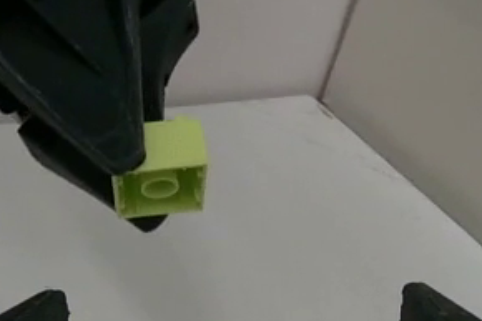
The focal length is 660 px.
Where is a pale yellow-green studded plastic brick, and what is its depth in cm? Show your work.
Location: (167, 187)
Endpoints: (155, 123), (164, 214)
Size in the image = sqrt((164 - 155)^2 + (214 - 123)^2) = 91 px
Physical size: about 3.2 cm
Distance = focal length * physical size / size in the image = 660 * 3.2 / 91 = 23.2 cm
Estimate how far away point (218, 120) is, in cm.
88.5
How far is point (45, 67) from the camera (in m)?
0.22
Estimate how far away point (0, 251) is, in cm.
61.2
